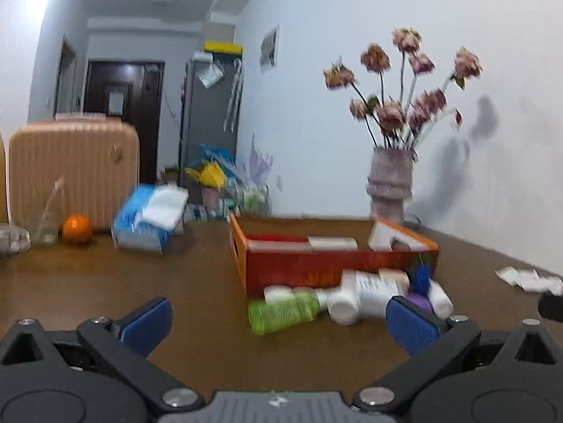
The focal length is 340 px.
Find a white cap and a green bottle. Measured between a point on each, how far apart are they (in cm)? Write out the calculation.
White cap: at (342, 305), depth ≈ 39.1 cm
Green bottle: at (267, 317), depth ≈ 36.3 cm
Difference across the image ≈ 8.9 cm
Depth difference = 39.1 - 36.3 = 2.8 cm
Total distance = √(difference across the image² + depth difference²) = √(8.9² + 2.8²) = 9.3 cm
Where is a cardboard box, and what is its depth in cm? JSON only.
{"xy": [262, 264], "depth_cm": 44.2}
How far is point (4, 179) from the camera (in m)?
0.575
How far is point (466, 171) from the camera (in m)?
0.895
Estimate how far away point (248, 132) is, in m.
2.980
